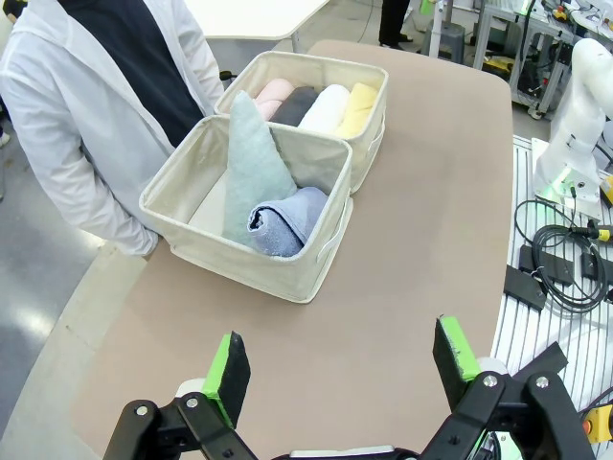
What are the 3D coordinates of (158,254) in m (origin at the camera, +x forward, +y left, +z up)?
(0.598, 0.268, -0.038)

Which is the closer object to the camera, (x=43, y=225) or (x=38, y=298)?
(x=38, y=298)

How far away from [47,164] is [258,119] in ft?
1.258

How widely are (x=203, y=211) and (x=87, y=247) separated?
149.0 centimetres

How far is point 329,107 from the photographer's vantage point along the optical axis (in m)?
0.647

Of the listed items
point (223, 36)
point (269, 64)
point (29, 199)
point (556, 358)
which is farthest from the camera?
point (29, 199)

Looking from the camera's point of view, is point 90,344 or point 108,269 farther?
point 108,269

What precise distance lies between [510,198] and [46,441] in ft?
6.635

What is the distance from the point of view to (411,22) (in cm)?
283.9

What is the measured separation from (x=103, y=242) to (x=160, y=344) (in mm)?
1472

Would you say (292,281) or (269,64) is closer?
(292,281)

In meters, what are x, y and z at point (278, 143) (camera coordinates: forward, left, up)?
(0.563, 0.044, 0.150)

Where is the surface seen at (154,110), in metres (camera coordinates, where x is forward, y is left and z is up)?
(0.616, 0.297, 0.244)

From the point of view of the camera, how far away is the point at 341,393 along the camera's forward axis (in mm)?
450

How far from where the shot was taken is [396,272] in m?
0.540

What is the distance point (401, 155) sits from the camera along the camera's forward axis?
0.673 m

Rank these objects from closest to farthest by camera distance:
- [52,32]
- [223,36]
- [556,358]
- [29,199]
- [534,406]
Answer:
1. [534,406]
2. [52,32]
3. [556,358]
4. [223,36]
5. [29,199]

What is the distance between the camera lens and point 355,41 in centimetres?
262.3

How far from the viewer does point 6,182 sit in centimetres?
218.2

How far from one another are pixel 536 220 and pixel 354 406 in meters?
0.642

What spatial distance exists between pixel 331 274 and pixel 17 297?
206.9 cm

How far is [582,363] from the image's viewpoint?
1.733ft

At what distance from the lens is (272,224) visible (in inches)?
15.39
